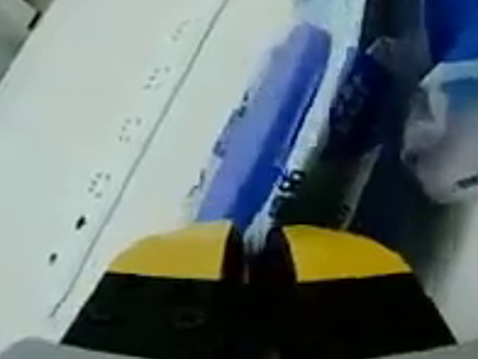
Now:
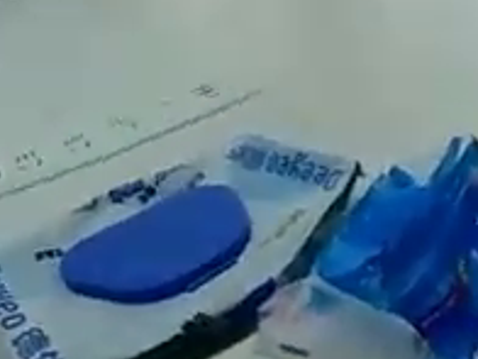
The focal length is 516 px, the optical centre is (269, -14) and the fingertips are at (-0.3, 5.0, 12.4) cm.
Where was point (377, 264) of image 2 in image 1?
out of view
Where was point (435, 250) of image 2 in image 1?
out of view
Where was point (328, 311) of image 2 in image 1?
out of view
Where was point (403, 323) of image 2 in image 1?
out of view
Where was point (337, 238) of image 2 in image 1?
[426, 6]
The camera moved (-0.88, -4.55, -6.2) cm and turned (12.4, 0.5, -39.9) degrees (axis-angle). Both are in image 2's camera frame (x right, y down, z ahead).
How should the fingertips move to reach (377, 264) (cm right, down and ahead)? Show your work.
Match in image 1: out of view, so can't triangulate
Estimated depth ≈ 16.5 cm
Right of the camera ≈ 3.9 cm
Down from the camera ≈ 10.1 cm
Offset = (right, down, depth) - fingertips = (3.9, 10.1, 16.5) - (-0.3, 5.0, 12.4) = (4.2, 5.1, 4.1) cm
Between the fingers? no
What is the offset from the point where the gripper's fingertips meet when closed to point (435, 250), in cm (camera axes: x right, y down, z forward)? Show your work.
Match in image 1: out of view, so can't triangulate
Estimated depth ≈ 17.3 cm
Right of the camera ≈ 6.4 cm
Down from the camera ≈ 10.2 cm
Offset = (right, down, depth) - fingertips = (6.4, 10.2, 17.3) - (-0.3, 5.0, 12.4) = (6.7, 5.2, 4.9) cm
Between the fingers? no
